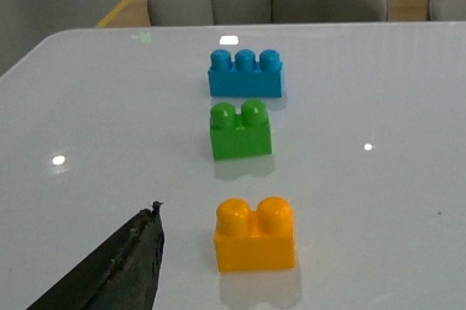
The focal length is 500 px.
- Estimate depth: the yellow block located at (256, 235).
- 15.0 inches.
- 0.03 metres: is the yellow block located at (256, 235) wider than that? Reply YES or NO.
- YES
